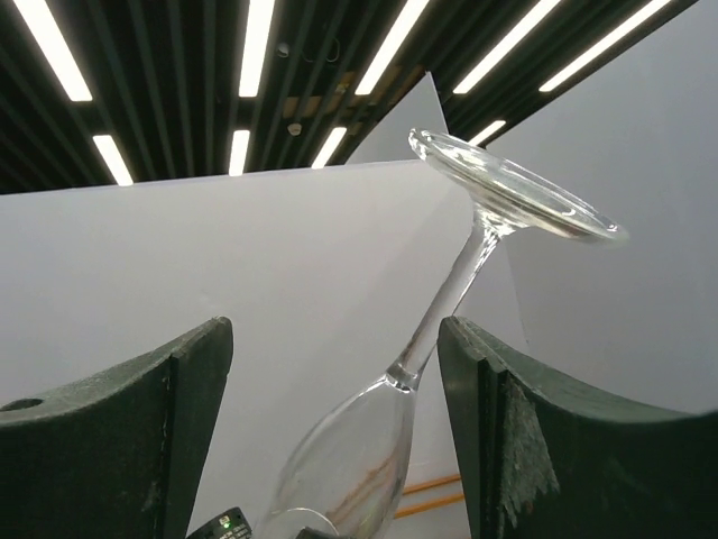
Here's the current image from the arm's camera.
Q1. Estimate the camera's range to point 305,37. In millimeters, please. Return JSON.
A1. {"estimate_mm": 2377}

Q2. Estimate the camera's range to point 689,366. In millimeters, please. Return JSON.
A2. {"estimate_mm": 664}

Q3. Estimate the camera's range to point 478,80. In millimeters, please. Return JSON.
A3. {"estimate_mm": 2985}

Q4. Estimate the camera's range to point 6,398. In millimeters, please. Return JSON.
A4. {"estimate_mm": 706}

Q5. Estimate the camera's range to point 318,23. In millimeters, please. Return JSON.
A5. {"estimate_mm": 2298}

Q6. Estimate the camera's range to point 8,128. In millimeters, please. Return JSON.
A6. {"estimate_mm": 2651}

